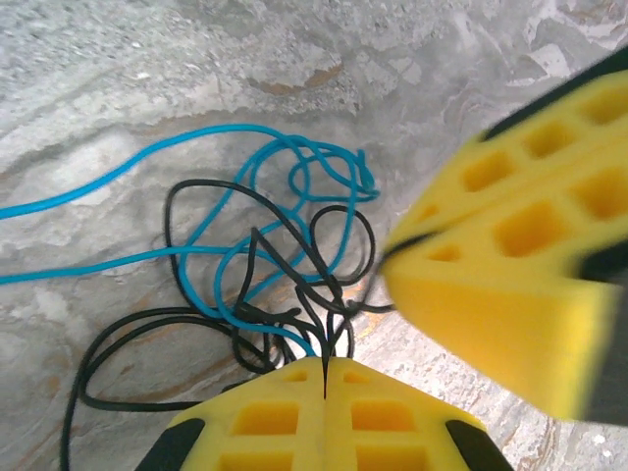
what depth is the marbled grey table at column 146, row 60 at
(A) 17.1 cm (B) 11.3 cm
B
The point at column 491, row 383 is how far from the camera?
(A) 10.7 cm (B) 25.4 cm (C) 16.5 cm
C
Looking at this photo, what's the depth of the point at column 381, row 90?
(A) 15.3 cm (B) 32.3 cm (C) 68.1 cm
A
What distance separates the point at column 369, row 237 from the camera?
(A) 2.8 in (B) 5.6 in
B
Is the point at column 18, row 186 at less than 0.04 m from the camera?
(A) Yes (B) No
B
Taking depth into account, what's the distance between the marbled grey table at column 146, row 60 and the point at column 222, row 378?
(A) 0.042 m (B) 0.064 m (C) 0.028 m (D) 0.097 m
D
